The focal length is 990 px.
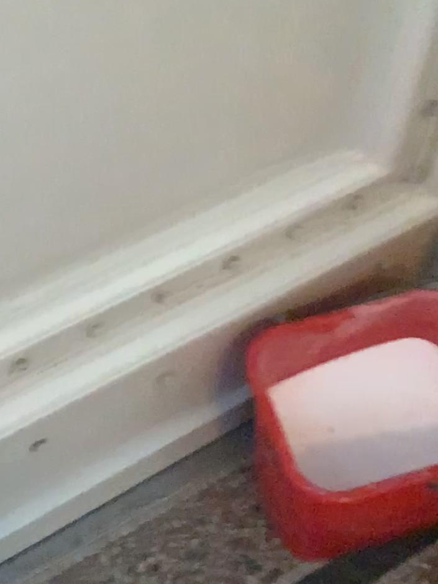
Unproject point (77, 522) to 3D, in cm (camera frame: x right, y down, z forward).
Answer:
(-19, 30, 132)

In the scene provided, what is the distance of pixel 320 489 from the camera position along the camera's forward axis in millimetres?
1124

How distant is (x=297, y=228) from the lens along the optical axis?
1.14 m

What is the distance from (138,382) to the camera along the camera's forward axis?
3.89 ft

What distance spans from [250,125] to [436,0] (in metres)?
0.22

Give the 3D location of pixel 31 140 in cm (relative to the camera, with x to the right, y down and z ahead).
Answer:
(-15, -12, 80)

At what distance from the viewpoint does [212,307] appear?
1134 mm

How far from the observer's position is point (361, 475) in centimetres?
116

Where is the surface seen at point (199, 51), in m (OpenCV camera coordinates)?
(-0.02, -0.21, 0.84)

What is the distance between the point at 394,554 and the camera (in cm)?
132

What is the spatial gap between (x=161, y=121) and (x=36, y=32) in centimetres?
19

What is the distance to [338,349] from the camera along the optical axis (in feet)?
4.12

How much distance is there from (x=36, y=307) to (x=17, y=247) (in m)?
0.09

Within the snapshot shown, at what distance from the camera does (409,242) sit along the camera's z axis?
4.43 feet

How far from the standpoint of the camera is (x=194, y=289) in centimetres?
111
